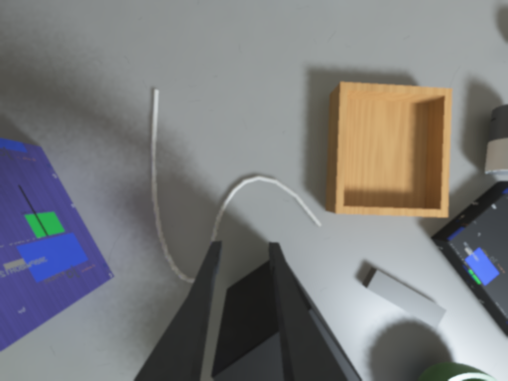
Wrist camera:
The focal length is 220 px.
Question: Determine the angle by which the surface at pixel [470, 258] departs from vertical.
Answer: 90 degrees

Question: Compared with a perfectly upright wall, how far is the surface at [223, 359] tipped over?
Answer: 0 degrees

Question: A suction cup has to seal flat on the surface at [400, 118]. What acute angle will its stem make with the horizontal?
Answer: 90 degrees

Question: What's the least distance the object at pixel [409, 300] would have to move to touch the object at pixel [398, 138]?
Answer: 2.1 inches

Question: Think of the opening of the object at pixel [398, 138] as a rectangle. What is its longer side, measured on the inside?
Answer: 3.9 inches

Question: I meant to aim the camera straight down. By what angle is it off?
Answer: 2 degrees

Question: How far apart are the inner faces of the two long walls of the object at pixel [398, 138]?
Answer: 3.4 inches

